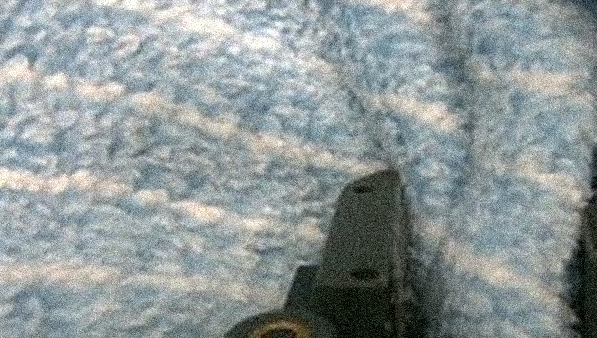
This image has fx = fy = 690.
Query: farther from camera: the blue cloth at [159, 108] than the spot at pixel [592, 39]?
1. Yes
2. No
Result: 1.
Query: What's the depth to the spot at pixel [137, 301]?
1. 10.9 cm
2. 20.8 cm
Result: 1.
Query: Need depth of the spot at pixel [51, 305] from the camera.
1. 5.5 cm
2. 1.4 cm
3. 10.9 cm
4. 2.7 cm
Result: 3.
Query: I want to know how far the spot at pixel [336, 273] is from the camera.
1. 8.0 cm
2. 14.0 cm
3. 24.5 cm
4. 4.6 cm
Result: 1.
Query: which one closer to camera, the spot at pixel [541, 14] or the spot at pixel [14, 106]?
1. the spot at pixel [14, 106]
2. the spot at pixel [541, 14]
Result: 2.
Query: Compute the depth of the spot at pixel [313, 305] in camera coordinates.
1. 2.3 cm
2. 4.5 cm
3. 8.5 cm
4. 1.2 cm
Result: 3.
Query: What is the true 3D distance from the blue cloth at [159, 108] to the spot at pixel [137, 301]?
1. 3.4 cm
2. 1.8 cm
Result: 1.
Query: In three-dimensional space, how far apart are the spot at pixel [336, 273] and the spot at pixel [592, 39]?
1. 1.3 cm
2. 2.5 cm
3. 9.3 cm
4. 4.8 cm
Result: 4.
